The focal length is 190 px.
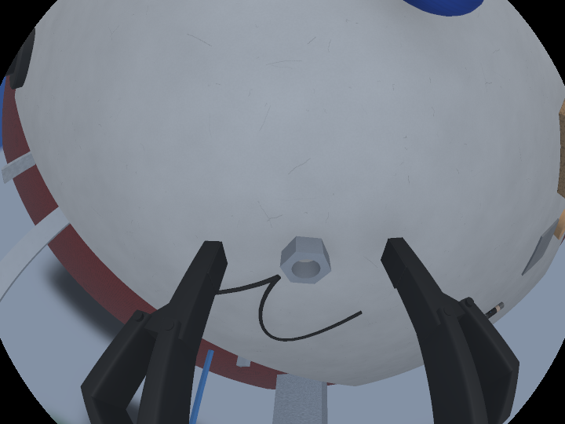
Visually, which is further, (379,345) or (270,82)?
(379,345)

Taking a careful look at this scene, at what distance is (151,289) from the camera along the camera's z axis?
0.163m

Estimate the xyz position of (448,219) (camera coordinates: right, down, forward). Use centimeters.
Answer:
(11.2, 0.5, 9.6)

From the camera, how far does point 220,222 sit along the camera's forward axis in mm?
109

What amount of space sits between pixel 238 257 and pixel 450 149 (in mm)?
146

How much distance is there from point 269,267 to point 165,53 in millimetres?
142

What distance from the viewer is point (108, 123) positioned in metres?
0.078

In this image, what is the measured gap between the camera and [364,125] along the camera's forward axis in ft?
0.249

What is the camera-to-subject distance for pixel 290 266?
4.09 inches

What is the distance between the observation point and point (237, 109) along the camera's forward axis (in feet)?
0.252

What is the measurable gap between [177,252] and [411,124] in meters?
0.167

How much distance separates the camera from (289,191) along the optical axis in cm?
9.6

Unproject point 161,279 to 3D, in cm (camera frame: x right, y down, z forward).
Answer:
(-11.4, 6.3, 14.9)

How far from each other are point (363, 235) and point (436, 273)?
9.6cm

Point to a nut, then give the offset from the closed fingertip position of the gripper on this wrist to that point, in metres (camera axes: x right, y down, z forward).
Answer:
[305,269], offset (0.001, 0.014, 0.016)

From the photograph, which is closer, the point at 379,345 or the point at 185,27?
the point at 185,27

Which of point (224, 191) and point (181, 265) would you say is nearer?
point (224, 191)

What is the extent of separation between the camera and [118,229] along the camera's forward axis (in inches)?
4.82
